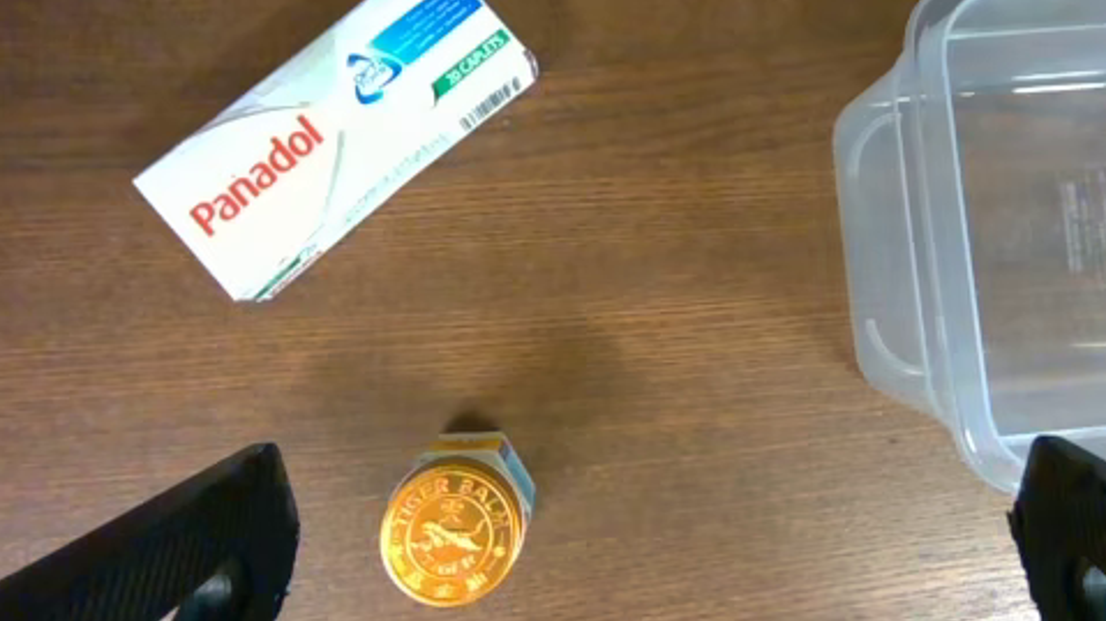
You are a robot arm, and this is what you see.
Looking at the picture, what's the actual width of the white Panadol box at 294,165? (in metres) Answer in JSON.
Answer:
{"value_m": 0.052}
